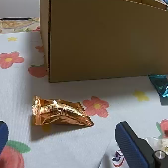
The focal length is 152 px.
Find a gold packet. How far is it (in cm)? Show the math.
Position in the image: (61, 112)
Endpoints: (62, 124), (63, 100)
Size in the image = √((63 - 62)² + (124 - 100)²) = 24 px
Physical size ≈ 2.6 cm
Distance from the camera = focal length · physical size / size in the image = 152 · 2.6 / 24 = 16.5 cm
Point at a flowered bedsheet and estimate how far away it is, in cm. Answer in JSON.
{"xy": [19, 165], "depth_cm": 12.2}
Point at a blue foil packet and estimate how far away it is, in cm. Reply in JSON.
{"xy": [163, 86], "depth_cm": 20.3}
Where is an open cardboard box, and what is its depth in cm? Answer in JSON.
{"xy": [113, 42], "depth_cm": 18.4}
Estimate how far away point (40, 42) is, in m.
0.32
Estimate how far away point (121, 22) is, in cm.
16.5
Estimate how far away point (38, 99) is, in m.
0.16
